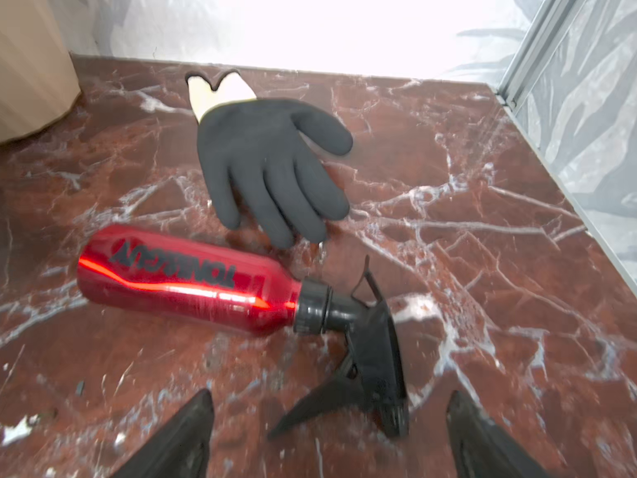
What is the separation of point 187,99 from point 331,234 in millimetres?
244

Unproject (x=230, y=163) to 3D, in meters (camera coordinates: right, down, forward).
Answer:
(-0.070, -0.056, 0.228)

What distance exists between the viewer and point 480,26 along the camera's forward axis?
0.386 m

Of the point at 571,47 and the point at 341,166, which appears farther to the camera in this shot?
the point at 571,47

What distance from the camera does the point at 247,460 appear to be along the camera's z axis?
0.143 metres

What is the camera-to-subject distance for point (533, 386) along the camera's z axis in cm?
17.0

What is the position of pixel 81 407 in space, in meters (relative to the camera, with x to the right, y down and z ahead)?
(-0.128, 0.085, 0.154)

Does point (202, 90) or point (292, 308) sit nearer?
point (292, 308)

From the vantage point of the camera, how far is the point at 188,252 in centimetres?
15.9

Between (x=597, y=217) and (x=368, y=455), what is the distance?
0.369 meters

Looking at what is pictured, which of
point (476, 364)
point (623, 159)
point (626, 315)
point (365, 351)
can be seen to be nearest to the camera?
point (365, 351)

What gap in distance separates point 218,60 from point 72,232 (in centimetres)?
31.7

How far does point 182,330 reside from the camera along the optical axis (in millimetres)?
180

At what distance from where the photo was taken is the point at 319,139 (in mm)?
265

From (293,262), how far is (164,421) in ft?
0.382

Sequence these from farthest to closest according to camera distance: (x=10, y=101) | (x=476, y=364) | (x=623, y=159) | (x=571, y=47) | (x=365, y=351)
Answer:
(x=571, y=47) > (x=623, y=159) > (x=10, y=101) > (x=476, y=364) > (x=365, y=351)

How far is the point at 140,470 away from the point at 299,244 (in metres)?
0.168

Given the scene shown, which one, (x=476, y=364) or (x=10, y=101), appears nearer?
(x=476, y=364)

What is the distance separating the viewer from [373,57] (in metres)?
0.417

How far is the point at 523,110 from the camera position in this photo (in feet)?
1.404

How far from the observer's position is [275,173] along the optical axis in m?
0.231

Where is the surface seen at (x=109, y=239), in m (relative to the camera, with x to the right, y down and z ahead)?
(-0.117, 0.000, 0.161)

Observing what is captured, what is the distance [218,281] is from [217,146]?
0.420ft
